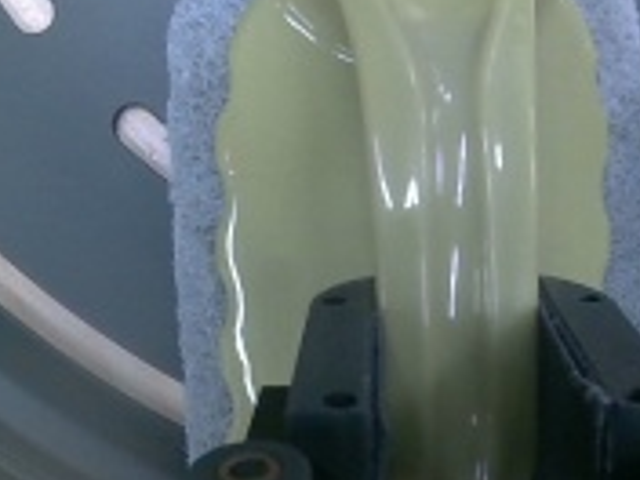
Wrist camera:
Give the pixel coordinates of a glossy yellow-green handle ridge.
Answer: (434,205)
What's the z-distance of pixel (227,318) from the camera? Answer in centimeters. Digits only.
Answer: 11.5
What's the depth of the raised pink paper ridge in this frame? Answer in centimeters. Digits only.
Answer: no raised pink paper ridge visible
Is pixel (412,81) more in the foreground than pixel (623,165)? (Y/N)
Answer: Y
